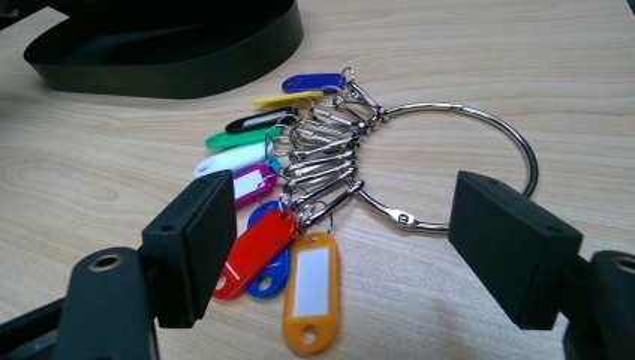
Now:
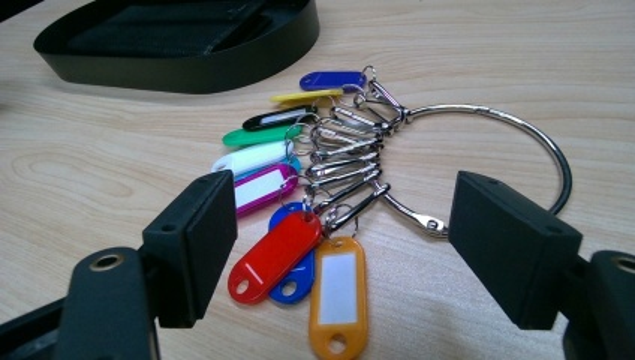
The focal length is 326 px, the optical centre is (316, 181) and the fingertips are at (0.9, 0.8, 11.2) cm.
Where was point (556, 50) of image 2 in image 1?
[529, 48]
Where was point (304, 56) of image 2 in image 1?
[287, 60]
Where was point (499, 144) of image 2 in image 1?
[471, 140]
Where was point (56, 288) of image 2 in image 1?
[41, 291]
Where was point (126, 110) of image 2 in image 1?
[114, 116]
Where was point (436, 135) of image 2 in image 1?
[411, 133]
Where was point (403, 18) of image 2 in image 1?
[384, 21]
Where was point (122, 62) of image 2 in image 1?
[109, 70]
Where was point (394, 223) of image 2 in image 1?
[368, 218]
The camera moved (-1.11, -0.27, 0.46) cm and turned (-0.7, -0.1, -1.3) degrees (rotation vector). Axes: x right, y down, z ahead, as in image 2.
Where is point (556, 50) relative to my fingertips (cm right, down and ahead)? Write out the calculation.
In image 1: (529, 48)
Lens distortion: small
With the camera's turn undone = (529, 48) rotated by (0.7, 0.1, 1.3) degrees = (534, 48)
Shift in x = 534 - 556 = -22 px
Pixels from centre = 534 - 316 = 218 px
Depth = (focal length · move right - pixels from centre · move ahead) / shift = (326 · (-1.11) - 218 · 0.46) / (-22) = (-361.86 - 100.28) / (-22) = -462.14 / (-22) = 21.0 cm
Right of the camera ≈ 15.7 cm
Down from the camera ≈ -8.5 cm
From the fingertips = (right, down, depth) - fingertips = (15.7, -8.5, 21.0) - (0.9, 0.8, 11.2) = (14.8, -9.3, 9.8) cm
Between the fingers? no
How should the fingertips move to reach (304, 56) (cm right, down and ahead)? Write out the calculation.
In image 1: (287, 60)
Lens distortion: small
With the camera's turn undone = (287, 60) rotated by (0.7, 0.1, 1.3) degrees = (290, 55)
Shift in x = 290 - 304 = -14 px
Pixels from centre = 290 - 316 = -26 px
Depth = (focal length · move right - pixels from centre · move ahead) / shift = (326 · (-1.11) - (-26) · 0.46) / (-14) = (-361.86 - (-11.96)) / (-14) = -349.9 / (-14) = 25.0 cm
Right of the camera = (x - centre x) · depth / focal length = (304 - 316) · 25.0 / 326 = -0.9 cm
Down from the camera = (y - centre y) · depth / focal length = (56 - 181) · 25.0 / 326 = -9.6 cm
From the fingertips = (right, down, depth) - fingertips = (-0.9, -9.6, 25.0) - (0.9, 0.8, 11.2) = (-1.8, -10.4, 13.8) cm
Between the fingers? no
